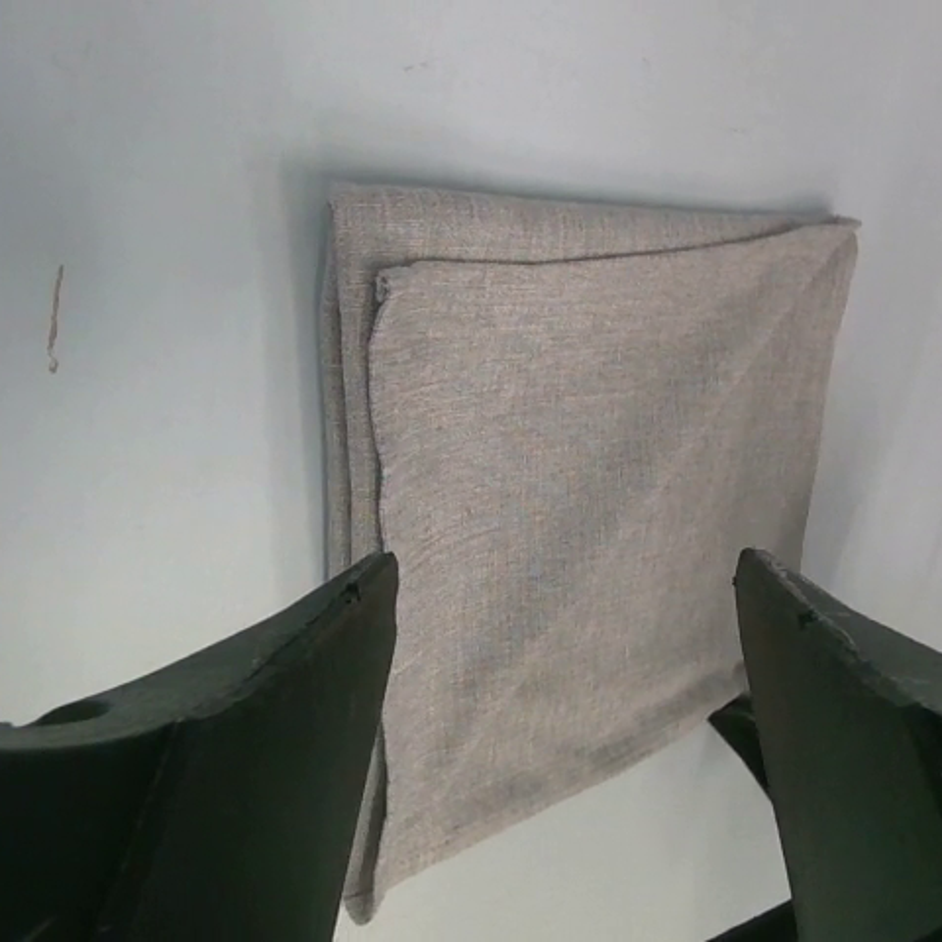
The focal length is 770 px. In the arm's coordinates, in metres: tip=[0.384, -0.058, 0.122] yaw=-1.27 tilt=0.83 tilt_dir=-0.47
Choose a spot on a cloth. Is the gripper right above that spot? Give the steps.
Cloth: pixel (564, 572)
Where the gripper would land: (354, 441)
Gap right in the image ≈ 0.080 m
Gap up in the image ≈ -0.070 m
Image right, in the arm's axes = (cos(yaw), sin(yaw)) = (cos(-1.27), sin(-1.27)) = (0.296, -0.955)
Image up, in the arm's axes = (-sin(yaw), cos(yaw)) = (0.955, 0.296)
Move = gap right · image right + gap up · image up = 0.080 · (0.296, -0.955) + (-0.070) · (0.955, 0.296) = (-0.043, -0.097) m
Target = tip + move = (0.384, -0.058) + (-0.043, -0.097) = (0.341, -0.155) m
Length of the move = √((-0.043)² + (-0.097)²) = 0.106 m
Lined up (within 0.02 m)? 0.106 ≥ 0.02, so no
